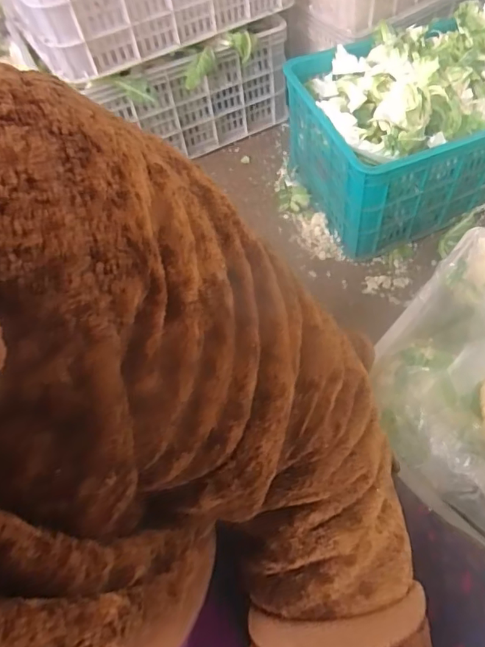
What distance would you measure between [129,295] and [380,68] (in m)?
0.846

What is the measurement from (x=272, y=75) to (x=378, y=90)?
0.347m

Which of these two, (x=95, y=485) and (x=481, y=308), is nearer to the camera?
(x=95, y=485)

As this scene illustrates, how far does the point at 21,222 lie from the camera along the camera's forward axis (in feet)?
0.434

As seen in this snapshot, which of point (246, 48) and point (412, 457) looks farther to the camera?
point (246, 48)

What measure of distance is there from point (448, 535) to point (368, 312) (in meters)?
0.569

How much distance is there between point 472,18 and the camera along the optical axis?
767 millimetres

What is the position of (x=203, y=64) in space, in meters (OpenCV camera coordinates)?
(-0.080, -0.523, 0.912)

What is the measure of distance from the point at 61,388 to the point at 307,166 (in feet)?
2.993

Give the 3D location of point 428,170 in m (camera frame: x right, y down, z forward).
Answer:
(0.328, -0.270, 0.771)

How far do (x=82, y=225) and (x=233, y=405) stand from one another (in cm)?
10.2

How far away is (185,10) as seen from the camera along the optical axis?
0.820 m

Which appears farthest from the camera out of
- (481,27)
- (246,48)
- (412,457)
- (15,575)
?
(246,48)

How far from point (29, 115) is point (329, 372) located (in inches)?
7.36

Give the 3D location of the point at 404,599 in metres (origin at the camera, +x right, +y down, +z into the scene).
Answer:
(0.095, 0.148, 0.298)

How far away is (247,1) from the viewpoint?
856mm

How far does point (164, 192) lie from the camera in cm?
17.4

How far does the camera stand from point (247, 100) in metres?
1.070

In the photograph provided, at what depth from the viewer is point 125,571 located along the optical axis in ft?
0.669

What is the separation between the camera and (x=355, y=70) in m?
0.843

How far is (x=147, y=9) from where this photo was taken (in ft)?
2.629

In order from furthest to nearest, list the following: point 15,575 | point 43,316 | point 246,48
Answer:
point 246,48 → point 15,575 → point 43,316
